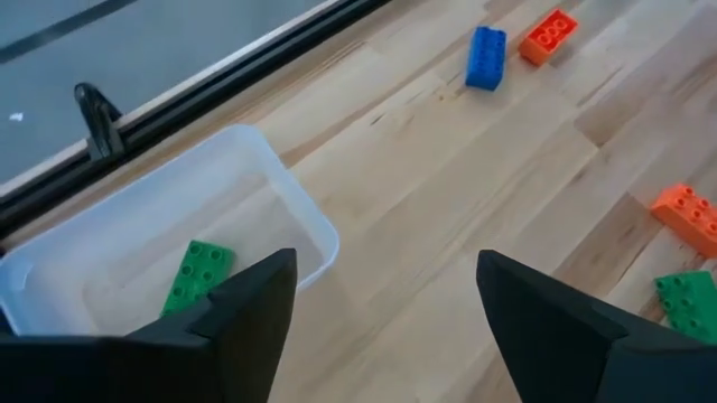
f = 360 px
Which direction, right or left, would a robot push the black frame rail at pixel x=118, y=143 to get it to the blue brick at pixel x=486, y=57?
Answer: Right
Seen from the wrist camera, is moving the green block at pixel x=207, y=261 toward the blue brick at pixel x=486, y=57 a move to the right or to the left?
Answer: Right
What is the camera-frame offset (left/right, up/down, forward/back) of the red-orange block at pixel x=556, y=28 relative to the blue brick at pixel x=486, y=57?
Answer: Right: 8.1 centimeters / up: 4.0 centimeters / forward: 2.0 centimeters
